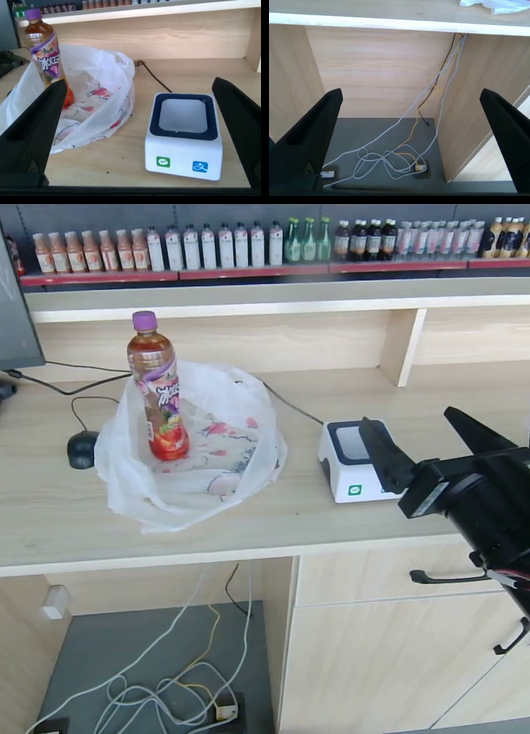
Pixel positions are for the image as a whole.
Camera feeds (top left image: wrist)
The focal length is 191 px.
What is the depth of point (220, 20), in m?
0.55
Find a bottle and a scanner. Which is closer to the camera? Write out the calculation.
Bottle: at (45, 56), depth: about 39.5 cm
Scanner: at (184, 135), depth: about 25.7 cm
Depths: 25.7 < 39.5
Closer: scanner
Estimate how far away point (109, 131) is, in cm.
35.4
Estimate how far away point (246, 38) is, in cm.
54.8
